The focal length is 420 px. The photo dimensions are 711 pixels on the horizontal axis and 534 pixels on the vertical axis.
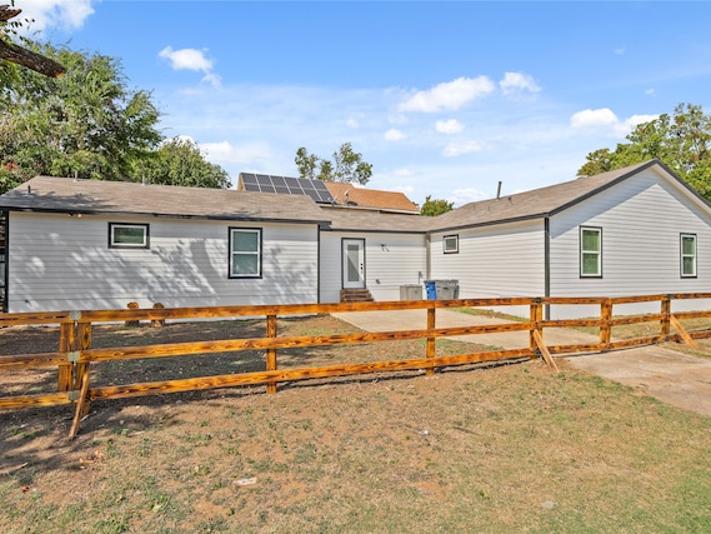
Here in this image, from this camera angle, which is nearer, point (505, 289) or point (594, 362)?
point (594, 362)

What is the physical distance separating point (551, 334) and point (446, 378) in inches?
207

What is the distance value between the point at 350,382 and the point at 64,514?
3614 millimetres

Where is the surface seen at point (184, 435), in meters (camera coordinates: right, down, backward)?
(-1.69, 1.67, -4.20)

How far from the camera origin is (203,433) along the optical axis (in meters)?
4.28

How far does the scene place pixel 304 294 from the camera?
1464cm

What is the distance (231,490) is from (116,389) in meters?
2.35

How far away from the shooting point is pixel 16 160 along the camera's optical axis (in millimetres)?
19020

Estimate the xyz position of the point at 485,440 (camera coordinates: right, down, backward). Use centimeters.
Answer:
(134, 179, -430)

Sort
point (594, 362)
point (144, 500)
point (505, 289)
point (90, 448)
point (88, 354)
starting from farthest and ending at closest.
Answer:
point (505, 289), point (594, 362), point (88, 354), point (90, 448), point (144, 500)

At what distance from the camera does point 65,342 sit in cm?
463

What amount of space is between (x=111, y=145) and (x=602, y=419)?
2645cm

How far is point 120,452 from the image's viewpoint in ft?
12.7

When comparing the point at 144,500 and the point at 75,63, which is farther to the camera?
the point at 75,63

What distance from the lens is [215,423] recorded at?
4521 mm

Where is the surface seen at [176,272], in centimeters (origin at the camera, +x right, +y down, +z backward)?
(-548, 15, -1309)

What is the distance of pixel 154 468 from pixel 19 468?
1.11m

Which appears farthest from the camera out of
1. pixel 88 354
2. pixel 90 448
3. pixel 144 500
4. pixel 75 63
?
pixel 75 63

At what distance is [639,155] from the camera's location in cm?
2832

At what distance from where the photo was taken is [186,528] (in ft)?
9.31

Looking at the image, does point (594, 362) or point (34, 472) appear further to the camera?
point (594, 362)

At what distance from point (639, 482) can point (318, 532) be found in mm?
2758

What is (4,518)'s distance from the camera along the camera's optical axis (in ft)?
9.59
